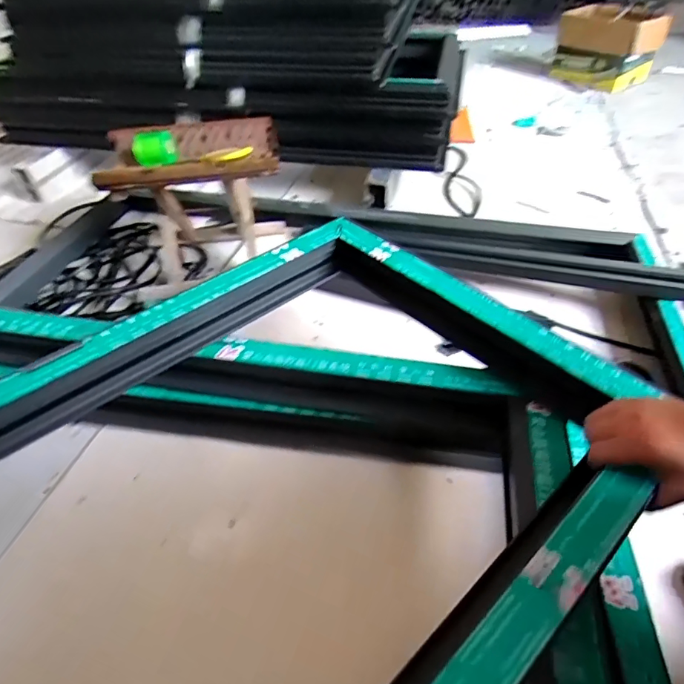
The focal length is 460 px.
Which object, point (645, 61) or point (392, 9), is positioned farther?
point (645, 61)

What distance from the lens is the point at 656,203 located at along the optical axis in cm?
127.0

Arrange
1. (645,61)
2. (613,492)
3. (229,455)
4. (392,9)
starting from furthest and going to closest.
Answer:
(645,61)
(392,9)
(229,455)
(613,492)

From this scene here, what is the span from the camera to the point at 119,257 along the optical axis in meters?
1.07

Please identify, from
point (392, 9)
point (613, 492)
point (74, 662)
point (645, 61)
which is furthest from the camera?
point (645, 61)

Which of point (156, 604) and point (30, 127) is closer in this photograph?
point (156, 604)

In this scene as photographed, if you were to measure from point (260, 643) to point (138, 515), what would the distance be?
0.755ft

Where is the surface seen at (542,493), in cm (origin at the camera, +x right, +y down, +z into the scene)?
(22.1, 16.7, 50.3)

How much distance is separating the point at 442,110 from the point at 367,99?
0.18 m

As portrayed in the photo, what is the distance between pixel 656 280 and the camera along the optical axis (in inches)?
32.23

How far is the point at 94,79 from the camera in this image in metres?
1.18

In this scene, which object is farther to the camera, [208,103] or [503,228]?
[208,103]

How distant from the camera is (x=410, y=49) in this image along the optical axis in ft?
4.49

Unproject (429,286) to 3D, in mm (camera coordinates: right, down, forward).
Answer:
(125, -79, 654)

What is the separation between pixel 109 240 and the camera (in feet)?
3.77

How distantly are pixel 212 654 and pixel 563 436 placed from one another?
0.50 m

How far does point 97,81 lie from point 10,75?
0.814 feet

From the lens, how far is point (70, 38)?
1115 millimetres

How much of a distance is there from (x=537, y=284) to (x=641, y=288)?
177mm

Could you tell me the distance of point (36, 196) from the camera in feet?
4.36

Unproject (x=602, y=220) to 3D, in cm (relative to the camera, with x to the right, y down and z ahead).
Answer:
(71.1, -33.2, 124.9)

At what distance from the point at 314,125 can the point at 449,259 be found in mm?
531

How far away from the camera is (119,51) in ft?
3.65
